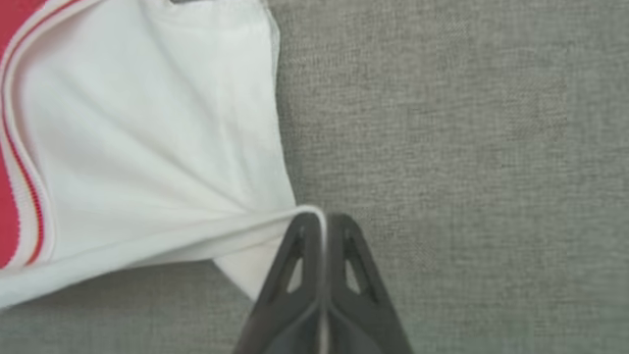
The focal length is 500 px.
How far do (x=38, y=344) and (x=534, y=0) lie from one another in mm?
207

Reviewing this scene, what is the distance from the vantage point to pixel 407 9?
0.507 ft

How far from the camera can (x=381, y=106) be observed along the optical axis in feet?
0.503

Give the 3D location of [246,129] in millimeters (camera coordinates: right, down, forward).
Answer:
(-21, -15, 153)

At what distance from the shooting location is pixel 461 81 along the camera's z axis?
14.9 centimetres

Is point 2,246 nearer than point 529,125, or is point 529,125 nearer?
point 529,125

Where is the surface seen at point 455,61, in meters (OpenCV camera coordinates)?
(0.042, -0.034, 0.150)

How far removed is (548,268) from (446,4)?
0.271 feet

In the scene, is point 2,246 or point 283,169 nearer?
point 283,169

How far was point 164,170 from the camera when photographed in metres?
0.155

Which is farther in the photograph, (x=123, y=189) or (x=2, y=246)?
(x=2, y=246)

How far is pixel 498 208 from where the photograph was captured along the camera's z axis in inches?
5.58

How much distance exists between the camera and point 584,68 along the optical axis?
0.464ft

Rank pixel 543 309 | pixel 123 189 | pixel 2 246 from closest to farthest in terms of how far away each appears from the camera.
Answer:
pixel 543 309, pixel 123 189, pixel 2 246

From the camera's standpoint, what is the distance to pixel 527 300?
5.38 inches

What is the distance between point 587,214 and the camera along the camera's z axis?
0.136 metres

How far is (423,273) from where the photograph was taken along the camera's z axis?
0.474ft

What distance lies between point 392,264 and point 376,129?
0.134 feet

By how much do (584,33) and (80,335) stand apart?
0.633ft

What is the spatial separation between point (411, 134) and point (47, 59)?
0.415 ft

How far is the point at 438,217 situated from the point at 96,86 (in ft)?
0.388

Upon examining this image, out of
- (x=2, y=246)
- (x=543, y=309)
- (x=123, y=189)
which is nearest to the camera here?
(x=543, y=309)

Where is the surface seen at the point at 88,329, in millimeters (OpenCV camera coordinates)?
(-82, 55, 177)
